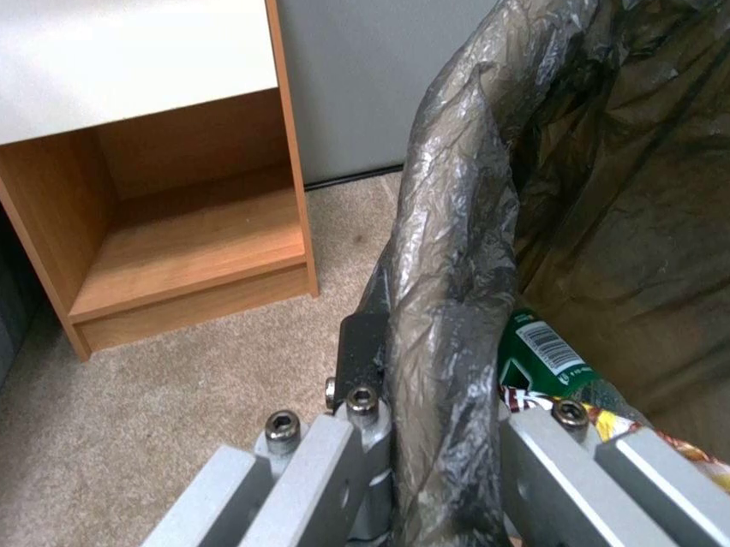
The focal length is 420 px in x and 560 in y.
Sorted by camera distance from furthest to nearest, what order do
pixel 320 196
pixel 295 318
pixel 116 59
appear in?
1. pixel 320 196
2. pixel 295 318
3. pixel 116 59

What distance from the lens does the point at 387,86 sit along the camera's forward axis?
902 mm

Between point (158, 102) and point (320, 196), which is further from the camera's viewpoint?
point (320, 196)

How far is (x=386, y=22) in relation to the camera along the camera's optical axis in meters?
0.835

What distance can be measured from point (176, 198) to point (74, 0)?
0.403m

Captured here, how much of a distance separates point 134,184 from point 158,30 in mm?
420

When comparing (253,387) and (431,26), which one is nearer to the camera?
(253,387)

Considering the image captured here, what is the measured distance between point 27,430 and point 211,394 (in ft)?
0.816

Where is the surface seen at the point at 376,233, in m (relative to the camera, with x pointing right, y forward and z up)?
(0.023, 0.859, 0.062)

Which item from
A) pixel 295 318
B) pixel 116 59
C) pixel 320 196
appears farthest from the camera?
pixel 320 196

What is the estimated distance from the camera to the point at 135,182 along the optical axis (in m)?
0.847

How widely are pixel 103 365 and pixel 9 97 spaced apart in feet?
1.025

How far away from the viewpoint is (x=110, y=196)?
810 millimetres

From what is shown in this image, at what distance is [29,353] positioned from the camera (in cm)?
67.2

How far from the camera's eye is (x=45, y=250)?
0.610 metres

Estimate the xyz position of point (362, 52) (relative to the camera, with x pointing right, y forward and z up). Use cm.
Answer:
(-0.5, 85.7, 34.1)

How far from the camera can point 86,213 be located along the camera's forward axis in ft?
2.362

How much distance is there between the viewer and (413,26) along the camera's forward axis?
0.848 metres

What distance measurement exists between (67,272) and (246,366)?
30.4cm

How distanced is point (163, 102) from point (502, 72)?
549 mm

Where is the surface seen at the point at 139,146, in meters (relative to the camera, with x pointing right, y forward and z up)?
(-0.444, 0.819, 0.187)

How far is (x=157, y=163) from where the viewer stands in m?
0.845

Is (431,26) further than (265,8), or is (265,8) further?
(431,26)
